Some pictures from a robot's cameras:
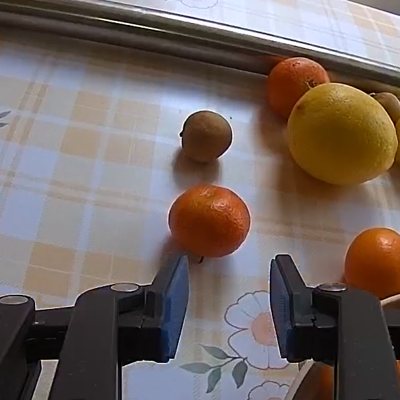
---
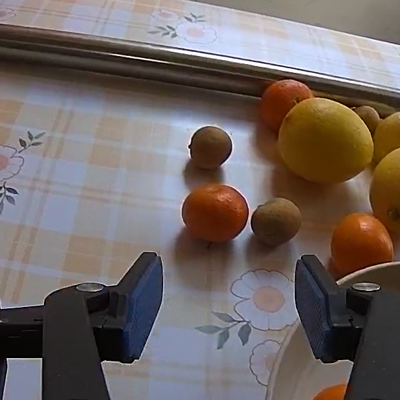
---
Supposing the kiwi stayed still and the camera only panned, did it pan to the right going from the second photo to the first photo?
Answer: yes
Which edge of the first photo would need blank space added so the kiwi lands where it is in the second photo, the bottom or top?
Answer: top
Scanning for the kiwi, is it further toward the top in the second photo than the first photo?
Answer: no
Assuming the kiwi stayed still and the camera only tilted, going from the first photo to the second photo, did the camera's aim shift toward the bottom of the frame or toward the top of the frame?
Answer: toward the top of the frame
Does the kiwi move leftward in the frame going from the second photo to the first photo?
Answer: yes
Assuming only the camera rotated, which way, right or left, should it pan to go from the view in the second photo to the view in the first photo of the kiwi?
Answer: right
